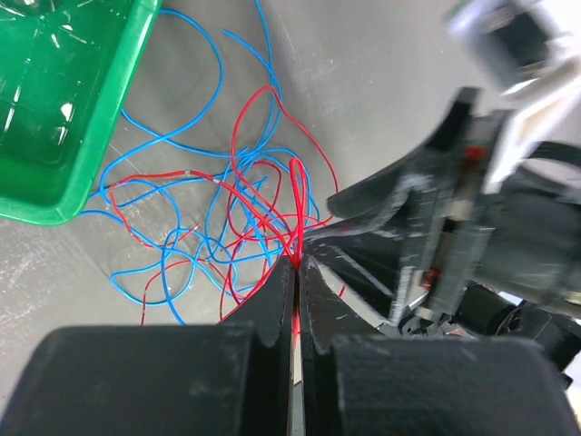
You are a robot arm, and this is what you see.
In the comparison between the point at (438, 44) and the point at (288, 93), the closer to the camera is the point at (288, 93).
Along the camera's viewing axis, the point at (549, 85) is 112 mm out.
In camera coordinates, the point at (120, 103) has a depth of 178 mm.
Measured from the camera, the point at (89, 94) is 219 mm away.
